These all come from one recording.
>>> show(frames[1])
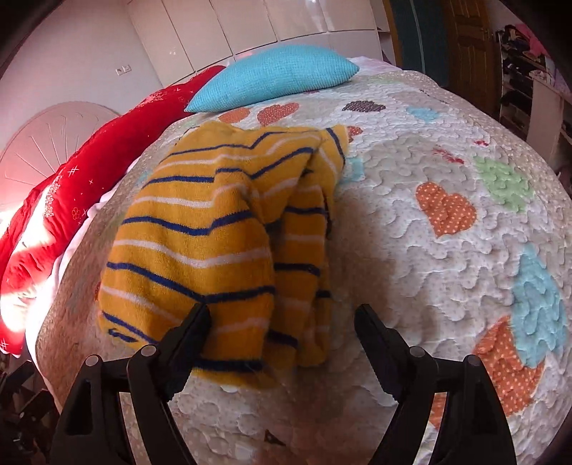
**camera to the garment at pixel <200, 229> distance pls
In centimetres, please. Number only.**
12.6

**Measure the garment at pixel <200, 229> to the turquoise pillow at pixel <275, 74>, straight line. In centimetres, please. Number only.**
46.7

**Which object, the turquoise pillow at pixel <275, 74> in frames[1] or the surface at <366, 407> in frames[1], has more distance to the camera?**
turquoise pillow at pixel <275, 74> in frames[1]

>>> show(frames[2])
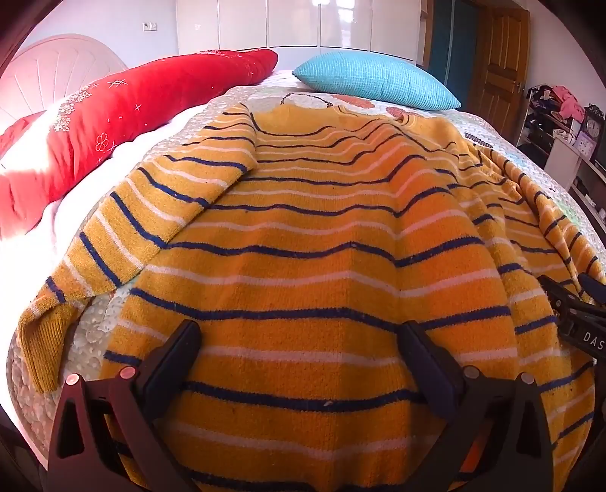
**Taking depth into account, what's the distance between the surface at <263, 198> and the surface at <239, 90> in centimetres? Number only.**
55.7

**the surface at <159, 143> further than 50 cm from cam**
nope

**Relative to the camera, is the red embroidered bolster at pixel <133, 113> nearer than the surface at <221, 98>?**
yep

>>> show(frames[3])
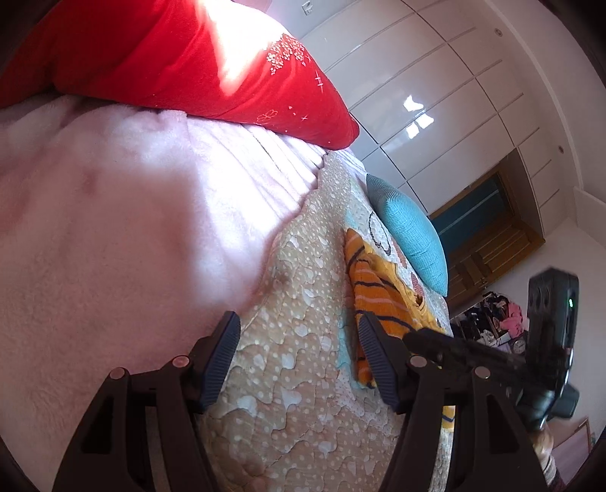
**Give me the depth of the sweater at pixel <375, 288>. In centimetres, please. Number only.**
24.9

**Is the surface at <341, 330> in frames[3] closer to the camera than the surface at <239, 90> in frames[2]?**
yep

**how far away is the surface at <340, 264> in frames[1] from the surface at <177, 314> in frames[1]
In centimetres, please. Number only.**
10.8

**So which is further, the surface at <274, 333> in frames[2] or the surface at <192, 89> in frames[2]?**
surface at <192, 89> in frames[2]

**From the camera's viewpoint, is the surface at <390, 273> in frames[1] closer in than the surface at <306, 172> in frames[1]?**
yep

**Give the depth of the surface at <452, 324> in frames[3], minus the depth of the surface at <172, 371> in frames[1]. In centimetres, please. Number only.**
205.8

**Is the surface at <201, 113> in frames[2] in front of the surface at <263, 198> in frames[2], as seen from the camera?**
nope

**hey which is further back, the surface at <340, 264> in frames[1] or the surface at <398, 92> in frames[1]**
surface at <398, 92> in frames[1]

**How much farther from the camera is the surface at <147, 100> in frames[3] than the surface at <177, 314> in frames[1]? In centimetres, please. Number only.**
3.1

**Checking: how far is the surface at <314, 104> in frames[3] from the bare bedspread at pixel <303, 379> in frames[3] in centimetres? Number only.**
40.2

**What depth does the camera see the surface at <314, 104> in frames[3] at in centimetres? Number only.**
34.5

